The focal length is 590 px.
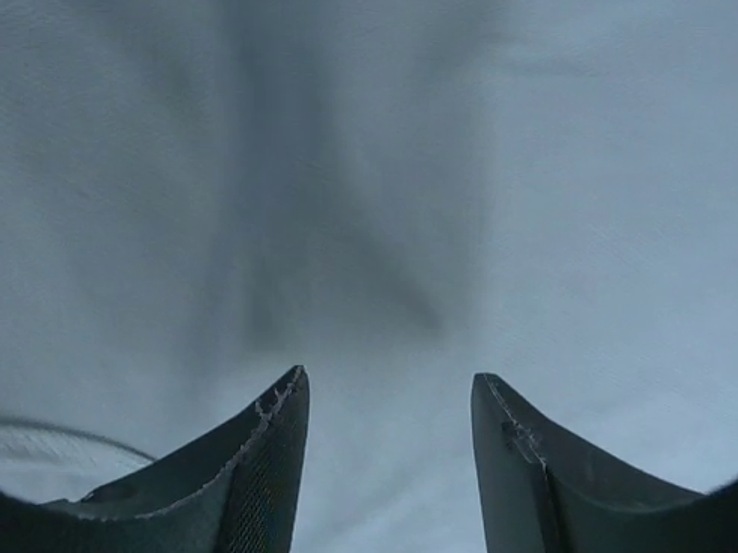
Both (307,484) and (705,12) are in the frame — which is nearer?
(705,12)

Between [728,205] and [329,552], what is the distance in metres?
0.17

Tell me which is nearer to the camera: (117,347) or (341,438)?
(117,347)

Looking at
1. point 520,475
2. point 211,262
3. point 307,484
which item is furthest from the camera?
point 307,484

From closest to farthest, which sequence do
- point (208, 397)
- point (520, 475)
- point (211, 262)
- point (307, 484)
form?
point (520, 475)
point (211, 262)
point (208, 397)
point (307, 484)

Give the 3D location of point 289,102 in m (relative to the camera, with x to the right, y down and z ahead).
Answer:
(-0.016, -0.035, 0.124)

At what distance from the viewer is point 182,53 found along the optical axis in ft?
0.38

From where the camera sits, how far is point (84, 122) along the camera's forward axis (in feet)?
0.40

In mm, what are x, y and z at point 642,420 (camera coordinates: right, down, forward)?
(95, 50, 196)

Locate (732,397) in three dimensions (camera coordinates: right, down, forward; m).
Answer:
(0.128, 0.042, 0.197)

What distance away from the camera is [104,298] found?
5.64 inches

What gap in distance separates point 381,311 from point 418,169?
0.132 ft

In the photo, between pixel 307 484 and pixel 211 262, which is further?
pixel 307 484

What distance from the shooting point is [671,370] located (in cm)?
18.5

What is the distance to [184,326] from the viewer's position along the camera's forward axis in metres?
0.15

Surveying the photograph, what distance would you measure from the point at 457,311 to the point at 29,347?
0.355 feet

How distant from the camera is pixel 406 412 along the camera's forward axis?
0.584ft

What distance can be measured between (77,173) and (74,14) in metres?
0.03

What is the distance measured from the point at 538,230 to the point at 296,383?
0.07 metres

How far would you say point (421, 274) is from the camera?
152 mm

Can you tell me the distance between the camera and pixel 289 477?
0.12 metres

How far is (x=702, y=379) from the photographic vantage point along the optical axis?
0.19 meters
